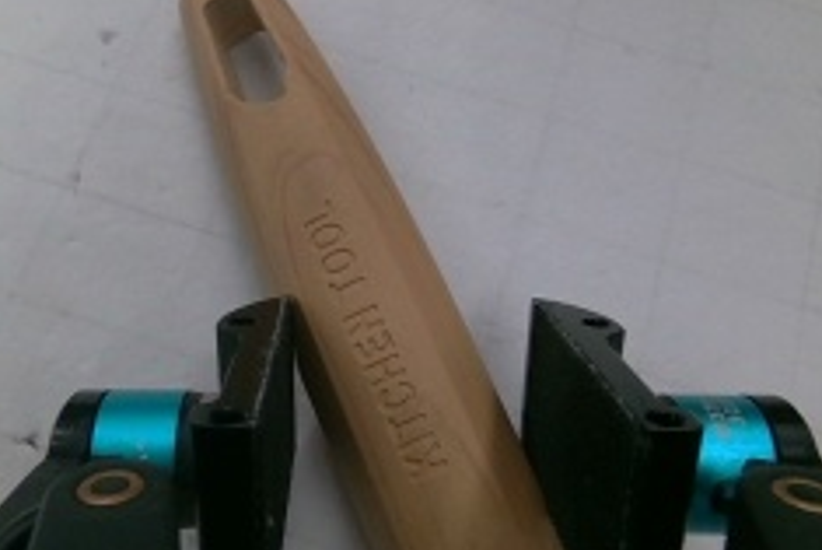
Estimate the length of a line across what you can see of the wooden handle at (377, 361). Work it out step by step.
Actual size: about 2.0 cm
Endpoints: (310, 391), (464, 323)
Size in pixels = sqrt((464 - 310)^2 + (391 - 323)^2) = 168 px
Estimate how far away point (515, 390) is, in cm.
10.9
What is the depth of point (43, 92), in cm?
12.6
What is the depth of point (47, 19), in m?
0.13
